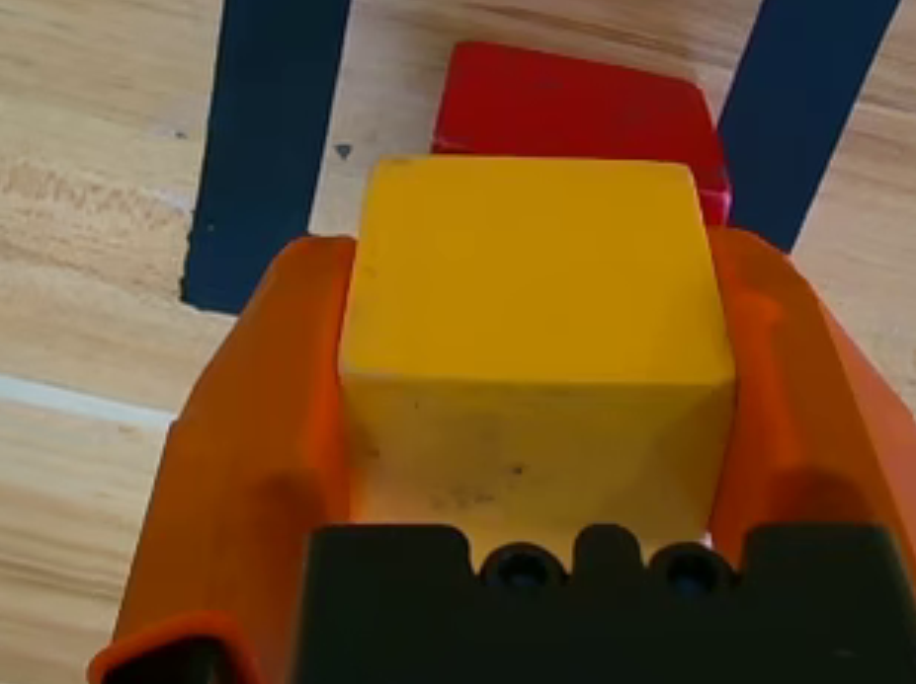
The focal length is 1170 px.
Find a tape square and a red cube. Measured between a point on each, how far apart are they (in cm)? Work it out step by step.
Tape square: pixel (291, 7), depth: about 18.5 cm
Red cube: pixel (582, 114), depth: about 16.9 cm
Offset in the image plane: about 4.8 cm
Depth offset = 18.5 - 16.9 = 1.6 cm
Straight-line distance = sqrt(offset in the image plane^2 + depth offset^2) = sqrt(4.8^2 + 1.6^2) = 5.1 cm
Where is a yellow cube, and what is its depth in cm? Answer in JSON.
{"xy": [538, 309], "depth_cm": 12.2}
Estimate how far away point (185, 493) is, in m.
0.101
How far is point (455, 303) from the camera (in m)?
0.123
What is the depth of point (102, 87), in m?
0.194
